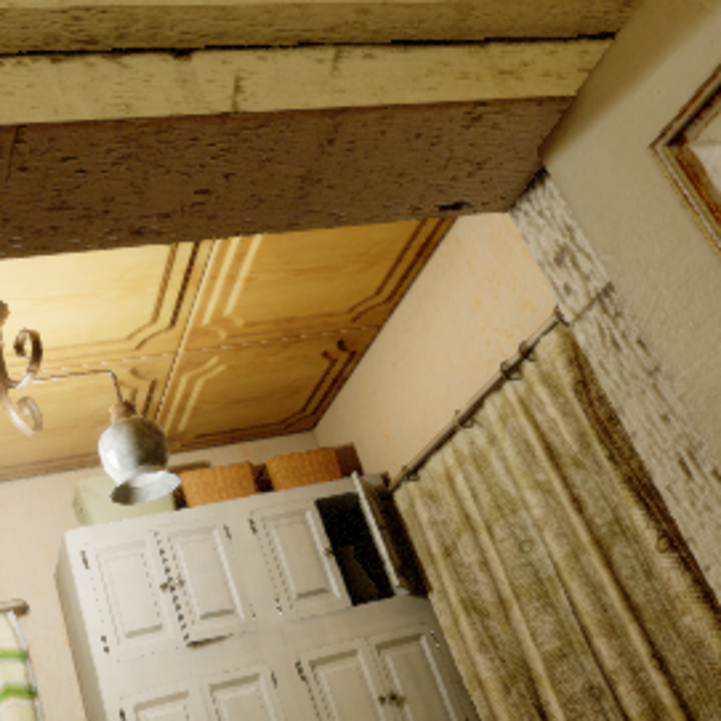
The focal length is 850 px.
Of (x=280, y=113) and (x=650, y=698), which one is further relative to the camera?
(x=650, y=698)

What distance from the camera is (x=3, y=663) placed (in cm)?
281

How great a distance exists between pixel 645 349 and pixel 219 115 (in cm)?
64

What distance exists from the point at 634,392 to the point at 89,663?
2192mm

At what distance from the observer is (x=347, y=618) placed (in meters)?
3.08

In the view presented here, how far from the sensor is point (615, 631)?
7.92ft

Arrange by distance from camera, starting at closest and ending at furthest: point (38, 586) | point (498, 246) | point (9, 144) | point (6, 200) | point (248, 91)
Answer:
point (9, 144), point (6, 200), point (248, 91), point (498, 246), point (38, 586)

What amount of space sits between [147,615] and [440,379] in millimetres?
1319

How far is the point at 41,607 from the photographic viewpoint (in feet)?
10.2

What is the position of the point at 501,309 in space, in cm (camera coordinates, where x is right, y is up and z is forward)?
(40, 14, 283)

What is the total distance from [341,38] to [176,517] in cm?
221

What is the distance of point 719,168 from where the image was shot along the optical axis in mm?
1122

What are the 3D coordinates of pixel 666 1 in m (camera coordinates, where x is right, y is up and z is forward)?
(0.33, 0.40, 1.15)

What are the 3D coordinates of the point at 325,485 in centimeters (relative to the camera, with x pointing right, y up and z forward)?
(-15, -50, 336)

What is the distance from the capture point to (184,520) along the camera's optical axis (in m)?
3.05

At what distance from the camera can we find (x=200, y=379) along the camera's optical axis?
323 centimetres

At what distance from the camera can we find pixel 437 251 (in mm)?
3081

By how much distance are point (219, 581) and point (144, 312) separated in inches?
39.1

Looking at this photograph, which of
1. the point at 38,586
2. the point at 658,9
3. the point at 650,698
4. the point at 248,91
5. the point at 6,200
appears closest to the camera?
the point at 6,200

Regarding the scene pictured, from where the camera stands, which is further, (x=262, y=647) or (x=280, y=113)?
(x=262, y=647)

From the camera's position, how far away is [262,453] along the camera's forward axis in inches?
153

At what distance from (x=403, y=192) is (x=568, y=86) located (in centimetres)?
24

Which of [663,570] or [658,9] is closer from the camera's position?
[658,9]
